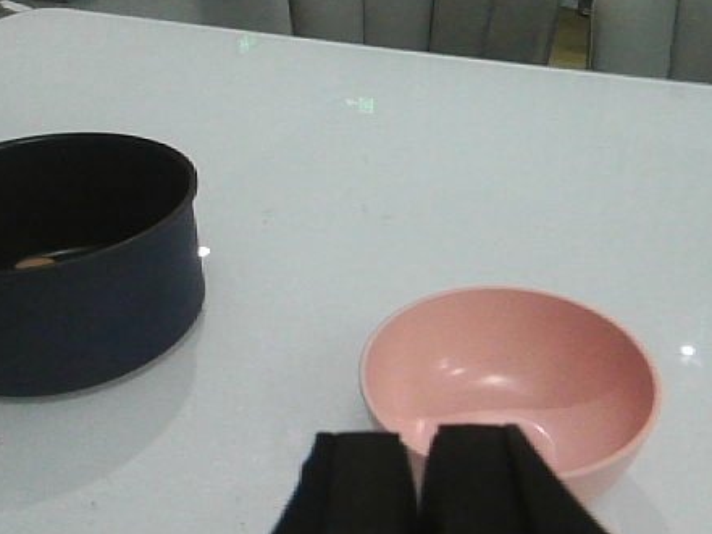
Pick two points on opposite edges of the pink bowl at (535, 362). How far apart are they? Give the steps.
Actual size ≈ 13.1 cm
Opposite edges: (363, 351), (655, 416)
Size in pixels = √((655 - 363)² + (416 - 351)²) = 299 px
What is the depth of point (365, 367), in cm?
36.1
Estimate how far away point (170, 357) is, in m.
0.457
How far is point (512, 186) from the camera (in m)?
0.639
